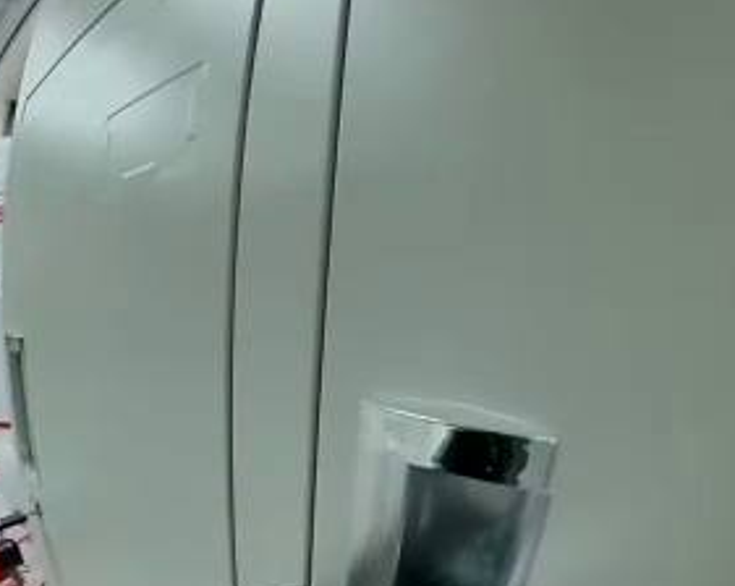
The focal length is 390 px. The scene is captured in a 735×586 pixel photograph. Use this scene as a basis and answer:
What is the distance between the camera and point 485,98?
0.081 m

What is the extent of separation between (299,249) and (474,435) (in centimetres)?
6.3

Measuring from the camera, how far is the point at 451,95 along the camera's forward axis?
0.085 metres

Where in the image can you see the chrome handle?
(456, 506)

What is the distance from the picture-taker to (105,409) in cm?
15.0

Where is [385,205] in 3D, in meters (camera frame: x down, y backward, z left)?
(-0.019, -0.089, -0.004)

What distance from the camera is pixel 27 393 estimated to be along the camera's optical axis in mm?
207

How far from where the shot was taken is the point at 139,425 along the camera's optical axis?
0.446 ft

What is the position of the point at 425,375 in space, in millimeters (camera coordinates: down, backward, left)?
(17, -80, -12)

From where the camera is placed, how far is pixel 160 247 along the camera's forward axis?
0.132 metres

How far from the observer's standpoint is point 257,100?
0.114m

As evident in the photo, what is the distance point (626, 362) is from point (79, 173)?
22.9 cm

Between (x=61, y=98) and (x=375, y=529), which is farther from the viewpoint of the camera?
(x=61, y=98)

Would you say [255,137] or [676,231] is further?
[255,137]

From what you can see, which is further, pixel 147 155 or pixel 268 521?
pixel 147 155

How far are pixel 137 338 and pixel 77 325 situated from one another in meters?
0.060

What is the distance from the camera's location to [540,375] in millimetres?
69

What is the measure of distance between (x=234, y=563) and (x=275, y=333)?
0.272 ft
